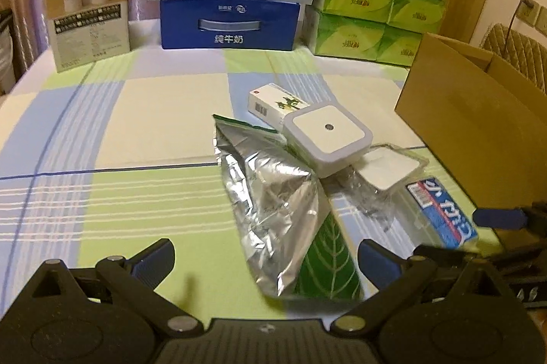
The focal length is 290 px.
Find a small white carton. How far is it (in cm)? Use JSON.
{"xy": [273, 104], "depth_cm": 29.8}
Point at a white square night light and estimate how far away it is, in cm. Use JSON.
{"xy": [327, 136], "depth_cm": 23.1}
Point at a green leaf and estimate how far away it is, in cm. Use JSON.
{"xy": [273, 211], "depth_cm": 19.2}
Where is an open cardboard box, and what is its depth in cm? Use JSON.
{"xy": [492, 142], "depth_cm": 23.3}
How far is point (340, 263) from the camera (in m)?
0.178
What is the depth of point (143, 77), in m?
0.355
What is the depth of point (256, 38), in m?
0.444
